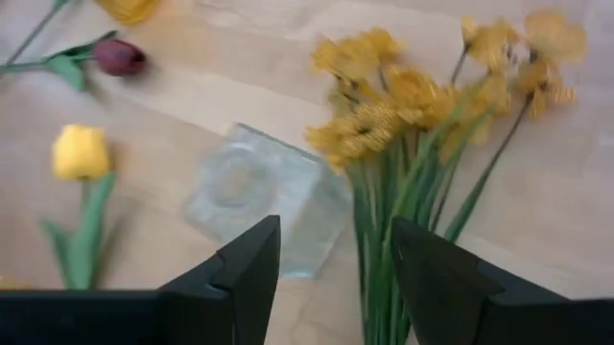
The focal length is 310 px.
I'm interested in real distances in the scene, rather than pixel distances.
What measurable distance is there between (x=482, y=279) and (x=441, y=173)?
0.389ft

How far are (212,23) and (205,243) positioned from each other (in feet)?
0.675

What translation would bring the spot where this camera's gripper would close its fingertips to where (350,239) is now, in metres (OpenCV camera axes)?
(0.014, 0.020, 0.074)

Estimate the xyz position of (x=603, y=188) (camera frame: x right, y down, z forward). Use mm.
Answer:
(151, 7, 157)

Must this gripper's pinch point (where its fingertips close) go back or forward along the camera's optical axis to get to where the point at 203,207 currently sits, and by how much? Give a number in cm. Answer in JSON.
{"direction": "forward", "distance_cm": 2.4}

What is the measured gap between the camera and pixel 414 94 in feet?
0.544

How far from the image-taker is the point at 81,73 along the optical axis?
306 millimetres

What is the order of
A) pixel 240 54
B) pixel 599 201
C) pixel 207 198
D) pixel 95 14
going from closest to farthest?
pixel 207 198
pixel 599 201
pixel 240 54
pixel 95 14

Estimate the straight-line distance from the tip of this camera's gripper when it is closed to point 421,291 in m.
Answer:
0.036

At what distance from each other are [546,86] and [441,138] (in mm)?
67

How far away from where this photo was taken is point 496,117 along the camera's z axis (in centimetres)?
18.2

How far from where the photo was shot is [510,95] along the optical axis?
18.3 centimetres

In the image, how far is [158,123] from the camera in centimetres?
26.4

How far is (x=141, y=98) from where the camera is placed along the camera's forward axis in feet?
0.922

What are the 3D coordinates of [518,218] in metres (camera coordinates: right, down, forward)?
(0.112, 0.024, 0.163)

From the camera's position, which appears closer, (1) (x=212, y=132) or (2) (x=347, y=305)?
(2) (x=347, y=305)

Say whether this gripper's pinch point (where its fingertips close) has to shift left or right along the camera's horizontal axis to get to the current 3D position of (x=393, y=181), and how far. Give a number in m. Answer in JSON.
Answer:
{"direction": "right", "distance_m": 0.037}

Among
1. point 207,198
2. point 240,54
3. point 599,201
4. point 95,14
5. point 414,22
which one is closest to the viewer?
point 207,198

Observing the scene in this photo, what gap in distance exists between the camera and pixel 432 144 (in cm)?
16.7

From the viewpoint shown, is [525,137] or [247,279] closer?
[247,279]

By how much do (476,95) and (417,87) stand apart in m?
0.031

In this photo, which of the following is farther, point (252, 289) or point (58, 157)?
point (58, 157)

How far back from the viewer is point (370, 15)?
0.238 m

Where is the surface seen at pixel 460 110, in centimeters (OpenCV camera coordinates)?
(8.2, -3.4, 16.5)

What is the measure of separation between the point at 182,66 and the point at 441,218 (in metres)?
0.250

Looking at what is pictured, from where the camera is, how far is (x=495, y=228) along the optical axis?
164 mm

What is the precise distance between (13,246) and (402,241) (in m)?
0.330
